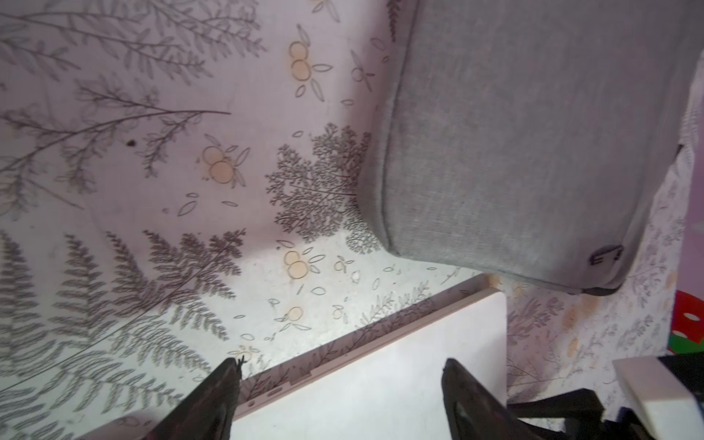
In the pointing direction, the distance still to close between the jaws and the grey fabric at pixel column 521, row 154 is 8 cm.
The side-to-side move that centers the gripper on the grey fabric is 10 cm right.
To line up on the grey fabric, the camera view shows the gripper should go up.
